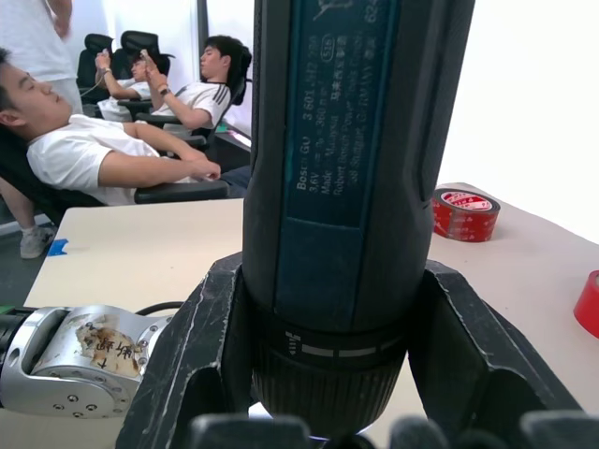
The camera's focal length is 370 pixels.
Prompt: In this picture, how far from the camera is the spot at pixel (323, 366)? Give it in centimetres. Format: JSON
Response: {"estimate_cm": 7.1}

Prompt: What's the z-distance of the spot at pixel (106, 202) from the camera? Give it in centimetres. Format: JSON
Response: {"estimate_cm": 100.2}

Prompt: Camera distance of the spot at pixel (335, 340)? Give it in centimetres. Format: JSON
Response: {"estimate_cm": 6.8}

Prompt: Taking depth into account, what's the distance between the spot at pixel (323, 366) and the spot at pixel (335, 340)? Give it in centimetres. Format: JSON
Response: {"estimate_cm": 0.7}

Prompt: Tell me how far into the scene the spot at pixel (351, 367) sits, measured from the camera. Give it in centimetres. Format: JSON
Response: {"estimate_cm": 7.1}

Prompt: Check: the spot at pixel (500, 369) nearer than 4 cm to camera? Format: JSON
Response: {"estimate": false}

